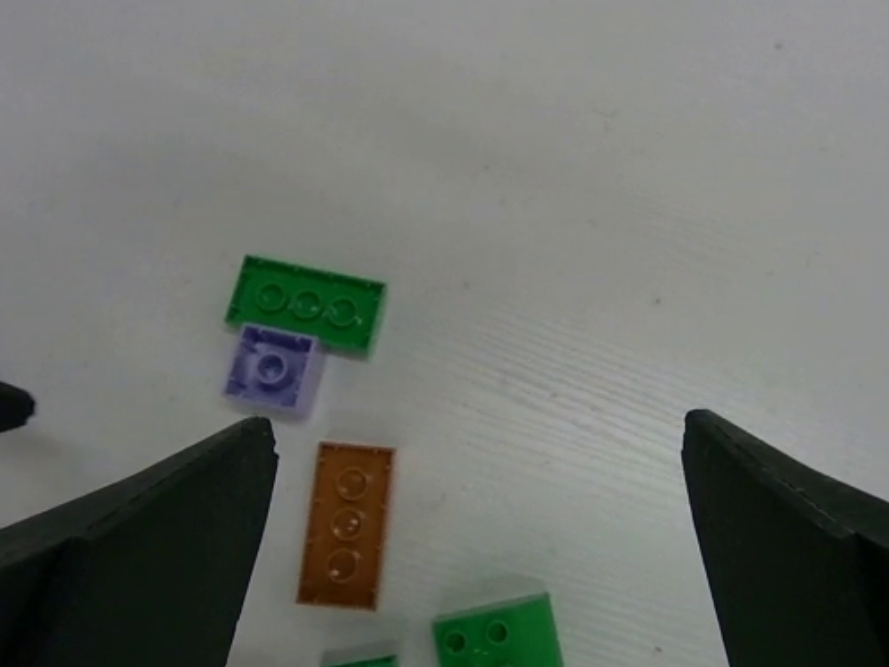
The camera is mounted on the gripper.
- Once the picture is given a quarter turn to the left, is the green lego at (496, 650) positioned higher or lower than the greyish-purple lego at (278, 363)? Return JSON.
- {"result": "higher"}
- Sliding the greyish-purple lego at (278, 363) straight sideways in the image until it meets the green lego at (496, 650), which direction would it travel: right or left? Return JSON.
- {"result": "right"}
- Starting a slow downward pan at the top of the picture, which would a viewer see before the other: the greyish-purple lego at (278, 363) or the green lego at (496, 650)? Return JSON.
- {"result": "the greyish-purple lego"}
